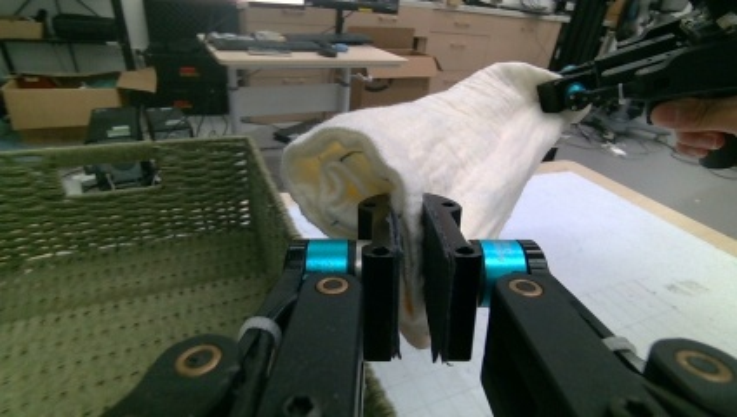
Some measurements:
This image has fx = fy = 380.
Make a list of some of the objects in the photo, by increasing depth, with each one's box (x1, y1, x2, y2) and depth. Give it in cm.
green woven basket: [0, 137, 295, 415]; 34.5 cm
white desk: [372, 162, 737, 417]; 46.4 cm
black keyboard: [209, 36, 323, 52]; 152.8 cm
black keyboard: [283, 33, 372, 45]; 188.0 cm
cardboard box: [2, 68, 156, 142]; 200.8 cm
white desk: [210, 45, 405, 134]; 204.8 cm
beige drawer cabinet: [240, 7, 335, 123]; 216.6 cm
cardboard box: [349, 26, 438, 109]; 257.7 cm
beige drawer cabinet: [346, 7, 433, 38]; 279.7 cm
beige drawer cabinet: [424, 10, 561, 92]; 303.2 cm

